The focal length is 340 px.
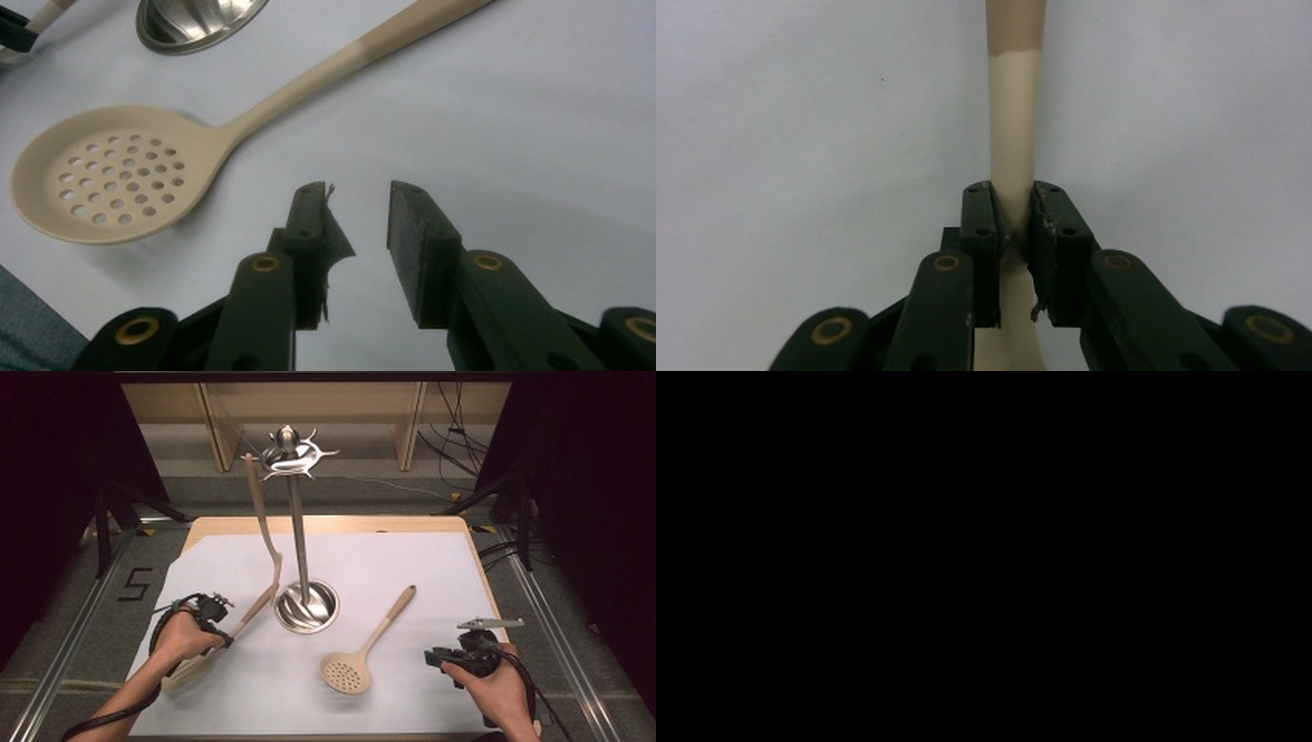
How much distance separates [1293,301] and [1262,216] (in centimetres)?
3.5

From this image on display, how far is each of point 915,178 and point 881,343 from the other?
73 mm

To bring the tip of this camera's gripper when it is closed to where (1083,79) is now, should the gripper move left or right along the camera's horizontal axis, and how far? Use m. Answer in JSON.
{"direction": "right", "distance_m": 0.029}

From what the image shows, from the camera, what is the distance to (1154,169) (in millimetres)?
130

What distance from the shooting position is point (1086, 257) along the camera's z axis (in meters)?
0.075

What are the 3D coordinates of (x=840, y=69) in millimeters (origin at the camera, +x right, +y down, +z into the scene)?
(-54, -44, 127)

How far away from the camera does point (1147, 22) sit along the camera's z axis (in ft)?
0.428

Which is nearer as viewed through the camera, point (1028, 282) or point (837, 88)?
point (1028, 282)

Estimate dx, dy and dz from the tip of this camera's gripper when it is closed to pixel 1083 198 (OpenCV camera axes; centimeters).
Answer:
(2.9, -0.3, 1.6)

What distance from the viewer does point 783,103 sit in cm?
12.6

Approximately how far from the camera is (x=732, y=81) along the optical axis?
12.5 cm

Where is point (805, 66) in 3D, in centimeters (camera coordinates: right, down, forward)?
(-6.8, -4.5, 12.6)

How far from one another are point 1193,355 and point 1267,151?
0.123 metres

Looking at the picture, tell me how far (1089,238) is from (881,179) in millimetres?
83

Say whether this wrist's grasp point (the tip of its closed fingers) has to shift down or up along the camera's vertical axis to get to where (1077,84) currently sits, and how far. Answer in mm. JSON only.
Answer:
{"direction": "up", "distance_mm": 47}

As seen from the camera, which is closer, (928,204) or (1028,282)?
(1028,282)

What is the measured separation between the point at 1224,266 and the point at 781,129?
0.585 ft

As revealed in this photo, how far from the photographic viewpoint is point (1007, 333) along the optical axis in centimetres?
11.1

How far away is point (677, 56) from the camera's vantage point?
0.410ft

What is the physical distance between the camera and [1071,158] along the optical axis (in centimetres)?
12.9

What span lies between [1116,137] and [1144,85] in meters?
0.023

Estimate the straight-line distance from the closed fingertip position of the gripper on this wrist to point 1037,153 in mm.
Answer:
27

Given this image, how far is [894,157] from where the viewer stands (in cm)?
12.7

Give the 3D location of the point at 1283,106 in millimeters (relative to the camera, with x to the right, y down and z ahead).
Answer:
(118, -32, 132)
